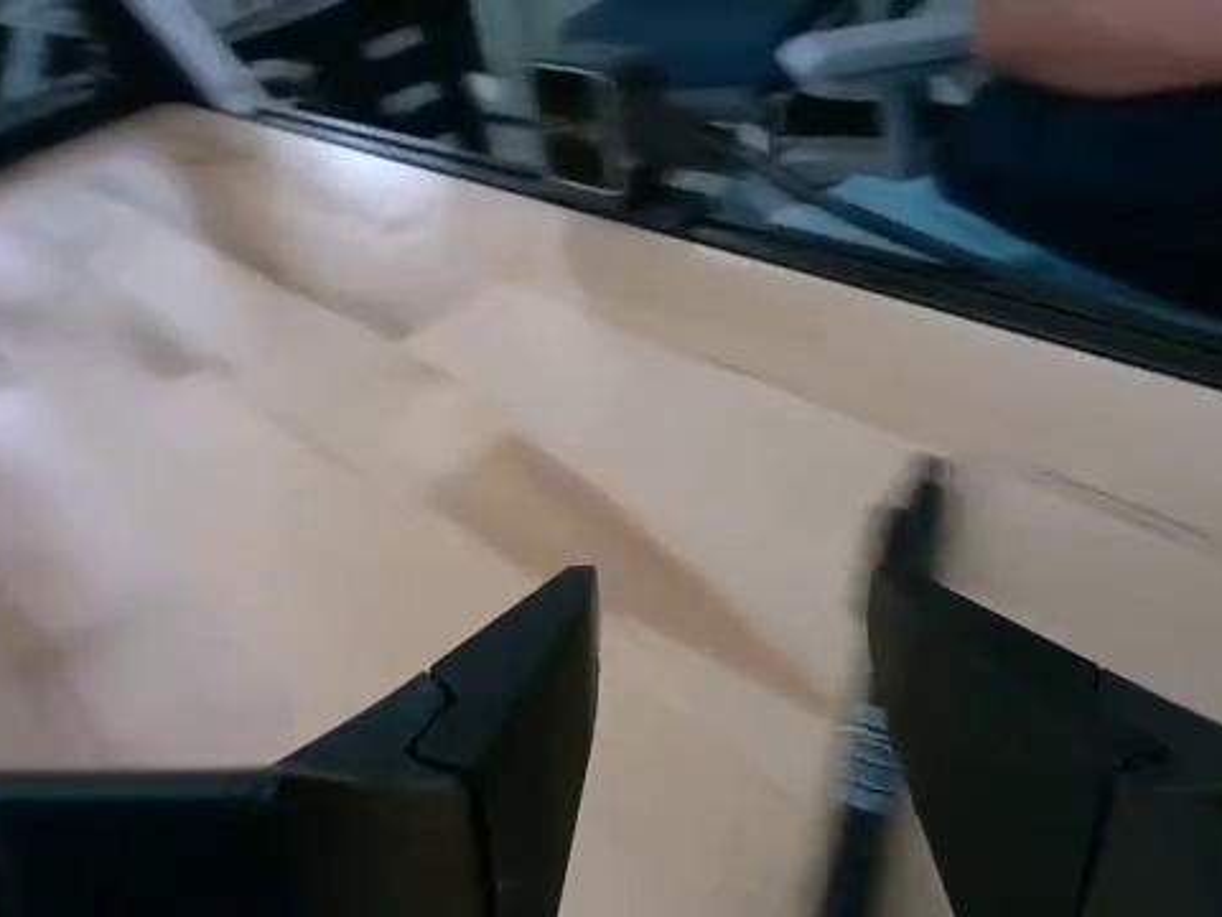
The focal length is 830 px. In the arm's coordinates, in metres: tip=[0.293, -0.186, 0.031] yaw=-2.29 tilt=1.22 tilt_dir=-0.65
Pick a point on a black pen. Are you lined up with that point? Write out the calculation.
Black pen: at (869, 767)
Spot straight below the gripper: (783, 797)
Offset right in the image ≈ 0.015 m
Offset up in the image ≈ 0.003 m
Image right, in the arm's axes = (cos(yaw), sin(yaw)) = (cos(-2.29), sin(-2.29)) = (-0.659, -0.752)
Image up, in the arm's axes = (-sin(yaw), cos(yaw)) = (0.752, -0.659)
Move = offset right * image right + offset up * image up = 0.015 * (-0.659, -0.752) + 0.003 * (0.752, -0.659) = (-0.008, -0.013) m
Target = tip + move = (0.293, -0.186) + (-0.008, -0.013) = (0.285, -0.199) m
Distance to move = sqrt((-0.008)^2 + (-0.013)^2) = 0.015 m
Lined up (within 0.02 m)? 0.015 < 0.02, so yes
